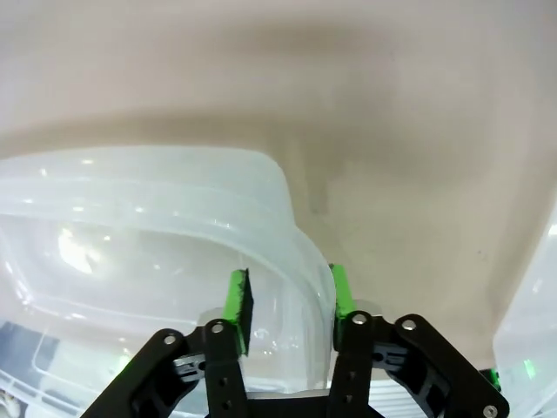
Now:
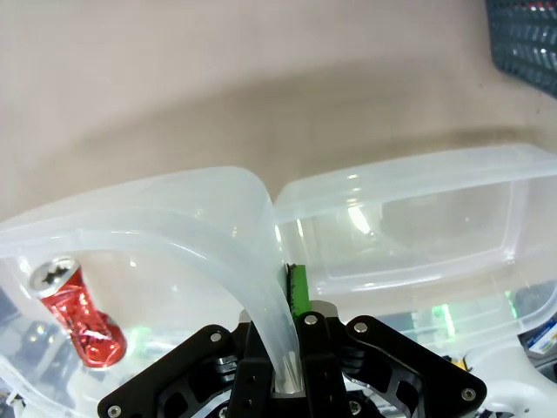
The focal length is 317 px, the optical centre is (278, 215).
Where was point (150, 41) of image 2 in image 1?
out of view
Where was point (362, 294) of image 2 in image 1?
[536, 334]
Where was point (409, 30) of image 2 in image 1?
out of view
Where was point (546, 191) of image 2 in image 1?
out of view
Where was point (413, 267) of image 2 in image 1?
out of view
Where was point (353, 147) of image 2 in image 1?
out of view
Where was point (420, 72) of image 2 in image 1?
out of view
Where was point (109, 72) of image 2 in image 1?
out of view
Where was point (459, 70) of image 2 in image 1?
out of view
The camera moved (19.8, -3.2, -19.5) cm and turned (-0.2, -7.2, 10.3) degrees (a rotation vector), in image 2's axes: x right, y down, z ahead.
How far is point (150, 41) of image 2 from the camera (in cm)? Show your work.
Same point in image 1: out of view, so can't triangulate
Estimated depth: about 25.1 cm
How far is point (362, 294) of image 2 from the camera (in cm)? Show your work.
Same point in image 1: (536, 334)
Lens distortion: too large to triangulate
Estimated depth: about 38.7 cm
